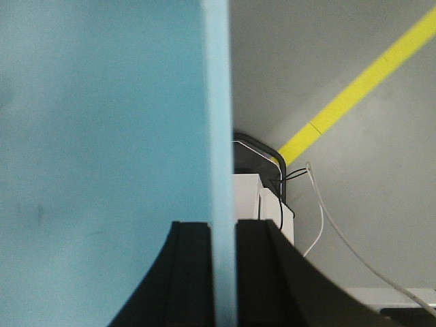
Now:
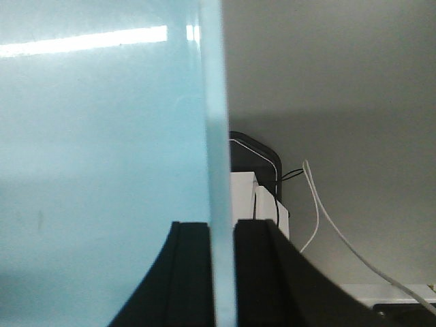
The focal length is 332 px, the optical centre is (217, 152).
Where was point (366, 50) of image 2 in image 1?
[371, 52]
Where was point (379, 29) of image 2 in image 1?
[385, 31]
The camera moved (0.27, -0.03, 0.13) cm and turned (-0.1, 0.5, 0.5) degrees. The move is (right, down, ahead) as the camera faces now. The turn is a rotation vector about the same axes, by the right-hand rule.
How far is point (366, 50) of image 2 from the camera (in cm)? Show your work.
In image 1: (371, 52)
Lens distortion: small
Corrected for the turn = (371, 52) rotated by (0.1, -0.5, -0.5) degrees = (367, 50)
Disparity in x = 367 - 366 = 1 px, too small to triangulate
Depth: about 96.2 cm
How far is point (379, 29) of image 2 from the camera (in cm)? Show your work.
In image 1: (385, 31)
Lens distortion: small
Corrected for the turn = (385, 31) rotated by (0.1, -0.5, -0.5) degrees = (380, 29)
Disparity in x = 380 - 379 = 1 px, too small to triangulate
Depth: about 94.2 cm
